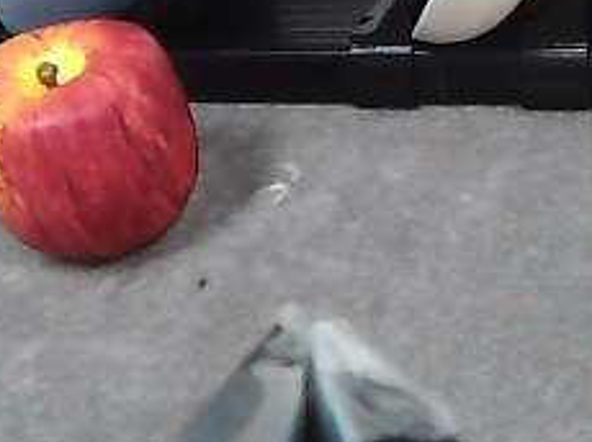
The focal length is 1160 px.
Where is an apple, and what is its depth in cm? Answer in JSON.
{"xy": [75, 122], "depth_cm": 33.2}
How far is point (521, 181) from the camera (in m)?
0.36
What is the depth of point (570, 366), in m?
0.29
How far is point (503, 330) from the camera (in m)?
0.31
